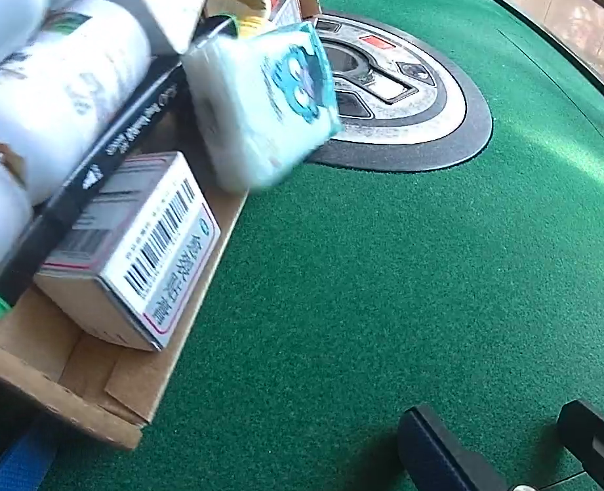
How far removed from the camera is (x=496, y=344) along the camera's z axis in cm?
15.2

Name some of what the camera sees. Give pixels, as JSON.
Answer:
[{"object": "black pen-like stick", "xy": [105, 159]}, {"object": "barcoded carton", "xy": [145, 257]}]

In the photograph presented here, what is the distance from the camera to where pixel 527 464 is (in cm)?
12.1

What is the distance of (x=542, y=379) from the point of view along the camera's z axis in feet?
0.473

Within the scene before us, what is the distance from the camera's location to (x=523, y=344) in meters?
0.154

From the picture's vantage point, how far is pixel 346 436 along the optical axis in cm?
12.3

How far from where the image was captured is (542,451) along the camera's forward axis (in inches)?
4.89
